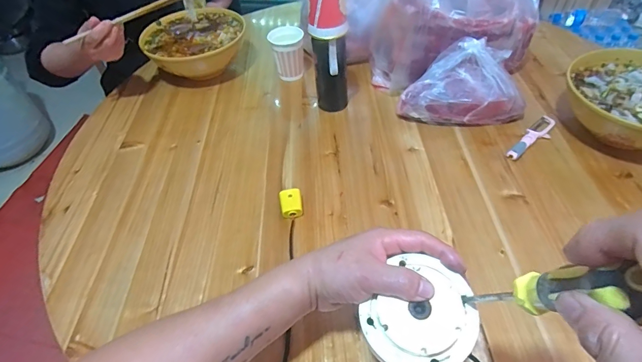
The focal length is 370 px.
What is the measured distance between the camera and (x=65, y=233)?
575 mm

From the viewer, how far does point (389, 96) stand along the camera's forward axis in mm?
764

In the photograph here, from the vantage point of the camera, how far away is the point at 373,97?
2.515ft

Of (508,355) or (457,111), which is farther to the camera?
(457,111)

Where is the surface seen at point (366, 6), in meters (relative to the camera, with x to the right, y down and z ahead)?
(0.094, -0.361, 0.773)

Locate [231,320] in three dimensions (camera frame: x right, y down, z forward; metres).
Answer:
(-0.078, 0.122, 0.328)

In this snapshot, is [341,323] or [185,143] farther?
[185,143]

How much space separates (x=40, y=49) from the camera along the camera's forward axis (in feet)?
2.662

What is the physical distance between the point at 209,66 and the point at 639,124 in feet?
2.500

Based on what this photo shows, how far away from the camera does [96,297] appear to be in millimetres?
501

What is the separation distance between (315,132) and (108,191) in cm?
37.2

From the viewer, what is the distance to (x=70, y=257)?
54.5 cm

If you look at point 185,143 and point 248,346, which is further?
point 185,143

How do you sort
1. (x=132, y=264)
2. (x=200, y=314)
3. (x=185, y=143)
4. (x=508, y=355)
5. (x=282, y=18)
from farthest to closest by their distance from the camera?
(x=282, y=18) → (x=185, y=143) → (x=132, y=264) → (x=508, y=355) → (x=200, y=314)

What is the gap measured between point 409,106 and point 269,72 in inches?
13.29

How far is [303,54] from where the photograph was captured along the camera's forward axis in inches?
31.92

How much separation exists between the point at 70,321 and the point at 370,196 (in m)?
0.444

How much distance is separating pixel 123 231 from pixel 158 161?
0.153 meters

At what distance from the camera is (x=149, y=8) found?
0.701 metres

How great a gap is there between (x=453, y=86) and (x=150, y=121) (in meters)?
0.584

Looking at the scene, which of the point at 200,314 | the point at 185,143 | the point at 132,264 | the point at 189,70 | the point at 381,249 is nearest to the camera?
the point at 200,314

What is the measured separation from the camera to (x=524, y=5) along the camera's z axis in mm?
706

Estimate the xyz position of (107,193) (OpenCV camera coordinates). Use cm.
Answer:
(-35.8, 2.1, 62.8)
